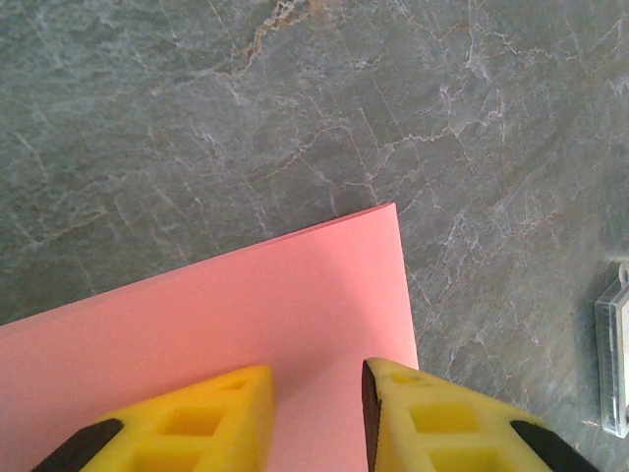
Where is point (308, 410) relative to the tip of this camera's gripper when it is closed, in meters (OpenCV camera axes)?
(-0.002, 0.010, 0.007)

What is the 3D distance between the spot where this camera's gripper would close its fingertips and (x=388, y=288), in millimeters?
36

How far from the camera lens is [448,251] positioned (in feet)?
0.435

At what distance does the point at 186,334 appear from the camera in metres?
0.081

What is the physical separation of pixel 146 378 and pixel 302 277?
4.1cm

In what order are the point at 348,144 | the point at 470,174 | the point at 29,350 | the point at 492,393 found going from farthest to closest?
the point at 492,393 > the point at 470,174 > the point at 348,144 > the point at 29,350

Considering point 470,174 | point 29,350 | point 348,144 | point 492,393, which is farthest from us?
point 492,393

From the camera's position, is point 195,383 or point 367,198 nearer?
point 195,383

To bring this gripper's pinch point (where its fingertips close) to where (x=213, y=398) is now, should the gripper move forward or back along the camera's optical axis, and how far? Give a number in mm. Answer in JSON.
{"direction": "back", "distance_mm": 22}

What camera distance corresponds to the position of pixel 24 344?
0.066 meters

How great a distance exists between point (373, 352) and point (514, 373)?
0.302 ft

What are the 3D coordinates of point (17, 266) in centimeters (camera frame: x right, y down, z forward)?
(-4.9, 0.5, 6.5)

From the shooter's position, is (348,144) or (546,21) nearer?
(348,144)

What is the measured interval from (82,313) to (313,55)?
77 mm

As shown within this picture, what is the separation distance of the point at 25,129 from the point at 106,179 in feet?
0.047

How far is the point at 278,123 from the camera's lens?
0.299ft

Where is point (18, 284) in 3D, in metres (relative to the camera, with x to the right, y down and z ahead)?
(-0.049, 0.008, 0.065)

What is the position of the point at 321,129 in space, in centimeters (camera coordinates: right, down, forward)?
(0.3, -2.7, 9.8)

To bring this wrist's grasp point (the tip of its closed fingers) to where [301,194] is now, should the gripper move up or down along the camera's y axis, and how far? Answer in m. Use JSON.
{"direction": "up", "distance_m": 0.045}

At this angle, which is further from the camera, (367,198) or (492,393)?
(492,393)

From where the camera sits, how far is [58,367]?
69 millimetres

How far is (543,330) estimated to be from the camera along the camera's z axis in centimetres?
17.9

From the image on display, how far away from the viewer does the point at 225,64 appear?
83mm

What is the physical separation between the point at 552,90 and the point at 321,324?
0.150m

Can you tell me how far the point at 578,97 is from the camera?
18.1cm

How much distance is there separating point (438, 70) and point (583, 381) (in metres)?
0.195

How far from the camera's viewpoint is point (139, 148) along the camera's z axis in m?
0.074
